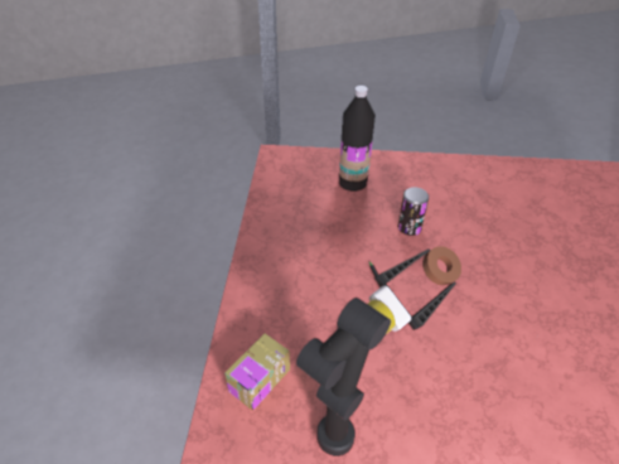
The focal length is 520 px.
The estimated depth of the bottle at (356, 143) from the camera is 1.43 meters.
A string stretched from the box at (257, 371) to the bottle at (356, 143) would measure 0.69 meters.
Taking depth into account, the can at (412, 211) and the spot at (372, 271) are 0.19 meters apart.
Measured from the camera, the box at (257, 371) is 1.04 meters away.
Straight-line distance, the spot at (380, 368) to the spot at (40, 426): 1.51 meters.
